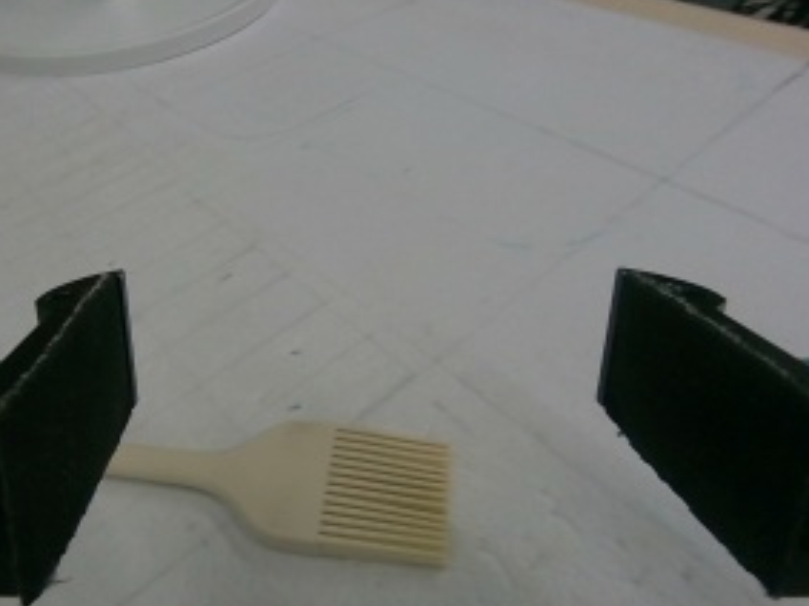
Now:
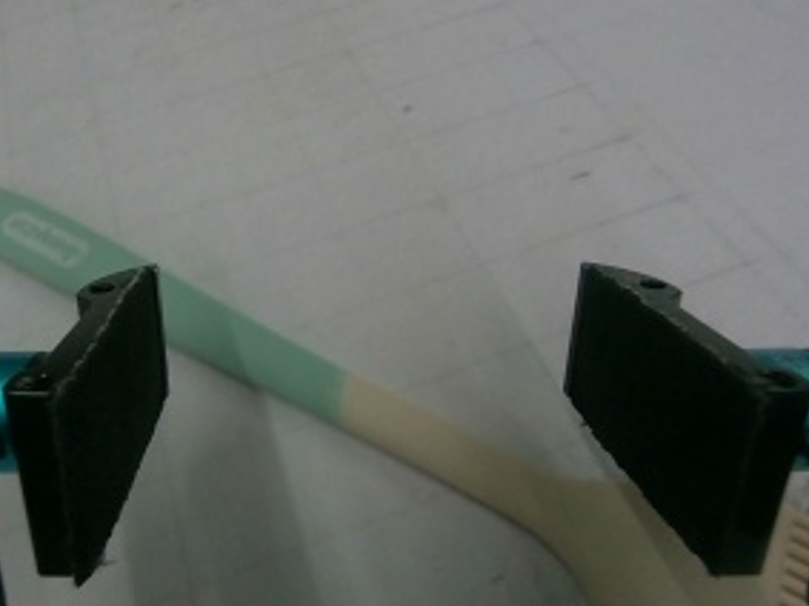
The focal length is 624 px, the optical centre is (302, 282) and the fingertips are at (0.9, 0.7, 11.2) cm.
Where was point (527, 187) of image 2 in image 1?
[193, 292]
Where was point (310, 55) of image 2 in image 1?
[39, 243]
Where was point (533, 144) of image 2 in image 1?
[195, 265]
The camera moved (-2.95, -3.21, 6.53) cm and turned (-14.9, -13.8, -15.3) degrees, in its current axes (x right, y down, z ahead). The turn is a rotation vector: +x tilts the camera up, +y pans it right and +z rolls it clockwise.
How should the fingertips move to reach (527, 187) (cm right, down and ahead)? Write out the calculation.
In image 1: (193, 292)
Lens distortion: small
Corrected for the turn = (193, 292) rotated by (14.9, 13.8, 15.3) degrees = (366, 119)
Parallax in x = 366 - 527 = -161 px
Pixels from centre = 366 - 302 = 64 px
Depth = (focal length × move right - pixels from centre × move ahead) / parallax = (624 × (-2.95) - 64 × 6.53) / (-161) = (-1840.8 - 417.92) / (-161) = -2258.72 / (-161) = 14.0 cm
Right of the camera = (x - centre x) × depth / focal length = (527 - 302) × 14.0 / 624 = 5.0 cm
Down from the camera = (y - centre y) × depth / focal length = (187 - 282) × 14.0 / 624 = -2.1 cm
From the fingertips = (right, down, depth) - fingertips = (5.0, -2.1, 14.0) - (0.9, 0.7, 11.2) = (4.1, -2.8, 2.8) cm
Between the fingers? no
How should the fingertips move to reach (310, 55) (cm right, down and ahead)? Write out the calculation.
In image 1: (39, 243)
Lens distortion: small
Corrected for the turn = (39, 243) rotated by (14.9, 13.8, 15.3) degrees = (232, 33)
Parallax in x = 232 - 310 = -78 px
Pixels from centre = 232 - 302 = -70 px
Depth = (focal length × move right - pixels from centre × move ahead) / parallax = (624 × (-2.95) - (-70) × 6.53) / (-78) = (-1840.8 - (-457.1)) / (-78) = -1383.7 / (-78) = 17.7 cm
Right of the camera = (x - centre x) × depth / focal length = (310 - 302) × 17.7 / 624 = 0.2 cm
Down from the camera = (y - centre y) × depth / focal length = (55 - 282) × 17.7 / 624 = -6.4 cm
From the fingertips = (right, down, depth) - fingertips = (0.2, -6.4, 17.7) - (0.9, 0.7, 11.2) = (-0.7, -7.1, 6.5) cm
Between the fingers? no
